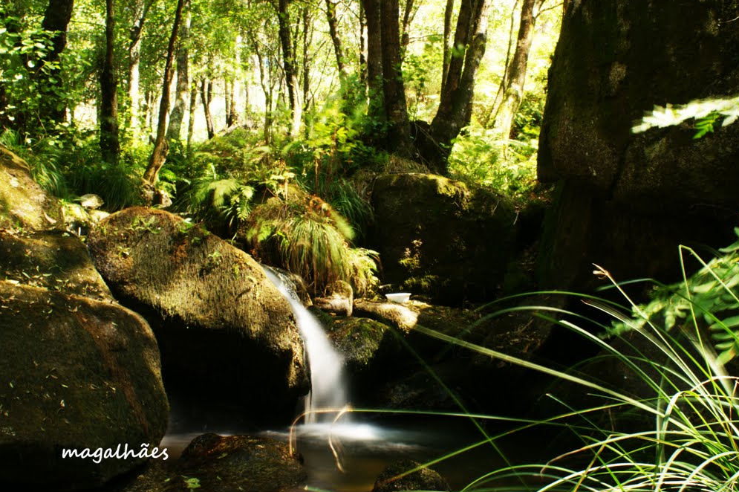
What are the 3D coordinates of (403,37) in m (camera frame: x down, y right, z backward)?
(-5.57, 0.91, -15.57)

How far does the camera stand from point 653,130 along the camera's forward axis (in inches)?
184

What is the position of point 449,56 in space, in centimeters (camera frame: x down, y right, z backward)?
(-308, 130, -946)

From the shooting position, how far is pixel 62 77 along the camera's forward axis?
869cm

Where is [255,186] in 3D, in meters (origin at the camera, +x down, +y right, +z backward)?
(-0.79, -1.51, -7.73)

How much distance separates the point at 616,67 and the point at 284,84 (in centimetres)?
2254

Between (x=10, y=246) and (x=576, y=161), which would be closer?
(x=10, y=246)

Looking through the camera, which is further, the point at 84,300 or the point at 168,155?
the point at 168,155

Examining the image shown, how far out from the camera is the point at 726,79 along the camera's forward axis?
14.0 ft

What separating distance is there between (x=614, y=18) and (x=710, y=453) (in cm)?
439

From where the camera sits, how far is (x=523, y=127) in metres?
12.7

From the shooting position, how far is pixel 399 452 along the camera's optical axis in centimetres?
494

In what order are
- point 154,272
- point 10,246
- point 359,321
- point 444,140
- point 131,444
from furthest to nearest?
point 444,140, point 359,321, point 154,272, point 10,246, point 131,444

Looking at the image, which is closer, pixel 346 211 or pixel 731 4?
pixel 731 4

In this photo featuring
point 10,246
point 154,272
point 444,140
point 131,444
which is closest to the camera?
point 131,444

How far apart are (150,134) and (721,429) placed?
1504 cm

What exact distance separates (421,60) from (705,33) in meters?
5.84

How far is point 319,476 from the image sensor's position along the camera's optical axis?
14.1 feet

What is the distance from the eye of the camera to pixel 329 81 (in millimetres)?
39135

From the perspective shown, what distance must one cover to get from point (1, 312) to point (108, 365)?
65 centimetres

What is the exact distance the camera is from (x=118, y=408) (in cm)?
338

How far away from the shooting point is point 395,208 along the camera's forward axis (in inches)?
314

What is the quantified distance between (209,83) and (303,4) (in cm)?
1211
